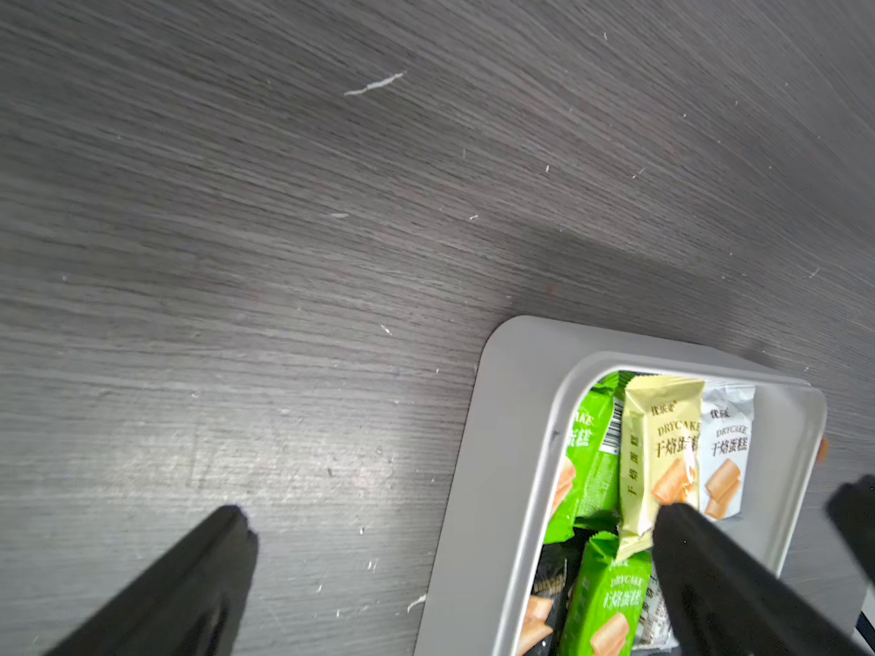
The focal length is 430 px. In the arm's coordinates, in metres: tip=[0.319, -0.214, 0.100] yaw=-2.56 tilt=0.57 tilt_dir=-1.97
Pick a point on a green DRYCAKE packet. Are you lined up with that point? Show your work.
Green DRYCAKE packet: pixel (608, 597)
Where the gripper would land: (336, 395)
Error right in the picture ≈ 0.122 m
Error up in the picture ≈ -0.110 m
Picture right, in the arm's axes = (cos(yaw), sin(yaw)) = (cos(-2.56), sin(-2.56)) = (-0.836, -0.549)
Picture up, in the arm's axes = (-sin(yaw), cos(yaw)) = (0.549, -0.836)
Move = error right * picture right + error up * picture up = 0.122 * (-0.836, -0.549) + (-0.110) * (0.549, -0.836) = (-0.162, 0.025) m
Goal = tip + move = (0.319, -0.214) + (-0.162, 0.025) = (0.157, -0.189) m
Distance to move = sqrt((-0.162)^2 + 0.025^2) = 0.164 m
Lined up (within 0.02 m)? 0.164 >= 0.02, so no
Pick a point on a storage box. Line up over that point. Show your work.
Storage box: pixel (543, 360)
Where the gripper would land: (336, 395)
Error right in the picture ≈ 0.071 m
Error up in the picture ≈ 0.013 m
Picture right, in the arm's axes = (cos(yaw), sin(yaw)) = (cos(-2.56), sin(-2.56)) = (-0.836, -0.549)
Picture up, in the arm's axes = (-sin(yaw), cos(yaw)) = (0.549, -0.836)
Move = error right * picture right + error up * picture up = 0.071 * (-0.836, -0.549) + 0.013 * (0.549, -0.836) = (-0.052, -0.050) m
Goal = tip + move = (0.319, -0.214) + (-0.052, -0.050) = (0.267, -0.264) m
Distance to move = sqrt((-0.052)^2 + (-0.050)^2) = 0.072 m
Lined up already (within 0.02 m)? 0.072 >= 0.02, so no
